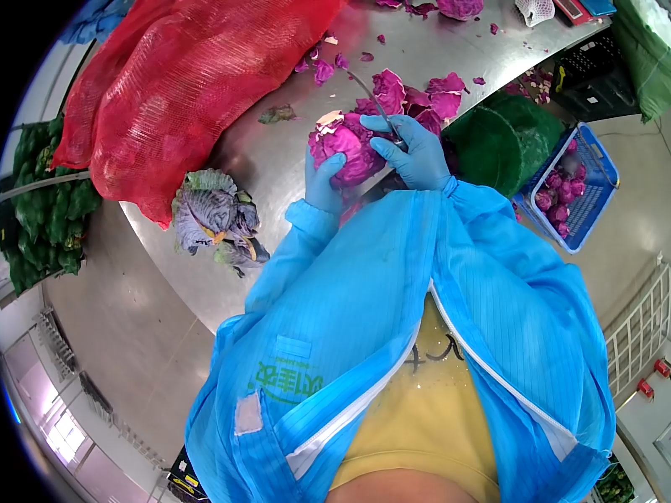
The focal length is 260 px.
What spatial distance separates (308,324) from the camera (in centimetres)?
19.9

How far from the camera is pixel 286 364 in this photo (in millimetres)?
182

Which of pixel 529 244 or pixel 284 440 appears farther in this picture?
pixel 529 244

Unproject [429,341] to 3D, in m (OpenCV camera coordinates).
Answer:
(0.068, 0.068, 0.176)

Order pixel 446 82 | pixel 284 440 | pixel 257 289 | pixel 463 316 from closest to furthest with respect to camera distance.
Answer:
1. pixel 284 440
2. pixel 463 316
3. pixel 257 289
4. pixel 446 82

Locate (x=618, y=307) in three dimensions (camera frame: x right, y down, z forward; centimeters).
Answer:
(219.4, 41.4, 106.6)

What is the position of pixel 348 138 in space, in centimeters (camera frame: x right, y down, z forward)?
(1.3, -15.5, 33.2)

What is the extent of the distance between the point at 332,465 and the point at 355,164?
348 mm

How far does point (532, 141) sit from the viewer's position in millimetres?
826

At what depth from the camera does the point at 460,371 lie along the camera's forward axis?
6.12 inches

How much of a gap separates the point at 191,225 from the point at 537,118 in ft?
4.530

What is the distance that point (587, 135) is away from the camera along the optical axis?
0.779 metres

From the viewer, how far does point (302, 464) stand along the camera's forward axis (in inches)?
4.71

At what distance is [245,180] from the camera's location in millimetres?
629

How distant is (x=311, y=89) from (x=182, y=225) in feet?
1.413

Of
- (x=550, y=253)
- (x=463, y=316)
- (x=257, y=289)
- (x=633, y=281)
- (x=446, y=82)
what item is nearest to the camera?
(x=463, y=316)

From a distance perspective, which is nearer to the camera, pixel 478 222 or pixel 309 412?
pixel 309 412

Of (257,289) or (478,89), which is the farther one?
(478,89)

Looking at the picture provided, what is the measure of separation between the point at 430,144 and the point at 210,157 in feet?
1.994

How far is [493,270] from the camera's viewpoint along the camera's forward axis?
0.629ft

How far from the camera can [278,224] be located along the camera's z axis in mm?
625

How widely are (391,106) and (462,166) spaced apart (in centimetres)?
70.7

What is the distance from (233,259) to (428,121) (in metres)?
0.593
